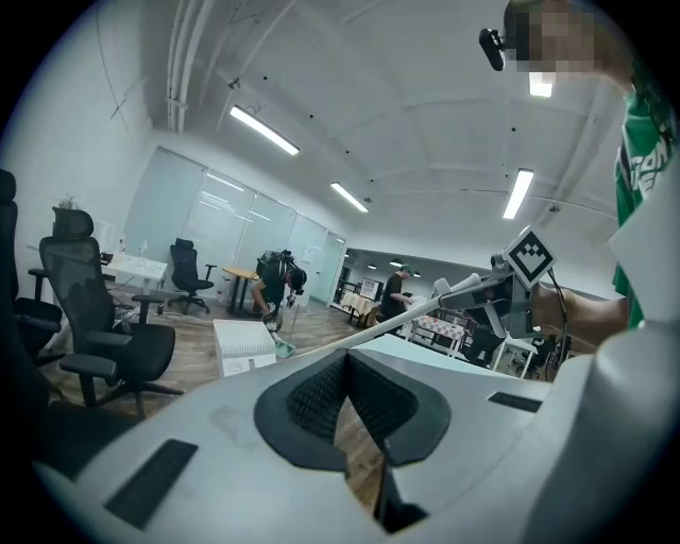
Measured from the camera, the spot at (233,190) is 253.4cm away.
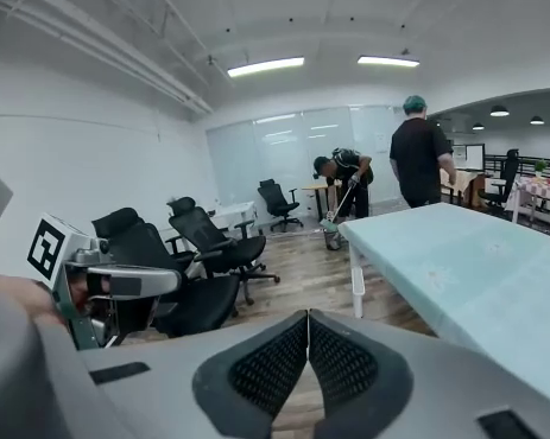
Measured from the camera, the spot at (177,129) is 306.3cm away.
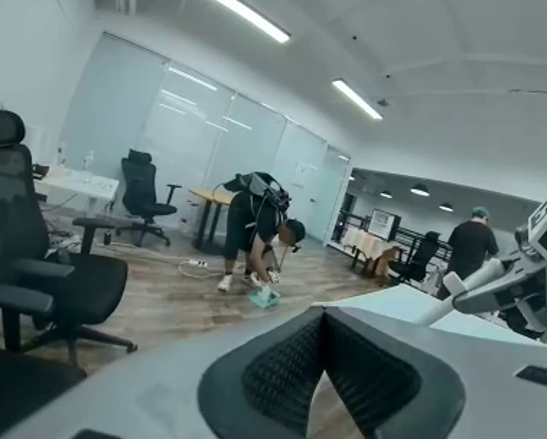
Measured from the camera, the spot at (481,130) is 263.2cm away.
